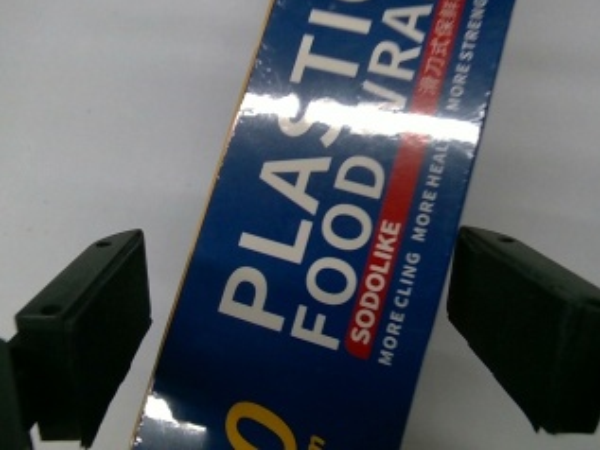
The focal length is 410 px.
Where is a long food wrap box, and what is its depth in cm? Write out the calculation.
Position in the image: (288, 367)
Opposite edges: (213, 193), (448, 256)
Span in the image = sqrt((448 - 213)**2 + (256 - 193)**2) = 243 px
Actual span ~ 4.9 cm
Depth = focal length * actual span / span in the image = 410 * 4.9 / 243 = 8.3 cm
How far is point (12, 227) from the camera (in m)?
0.151
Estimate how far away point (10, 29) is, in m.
0.163
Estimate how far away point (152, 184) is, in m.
0.146
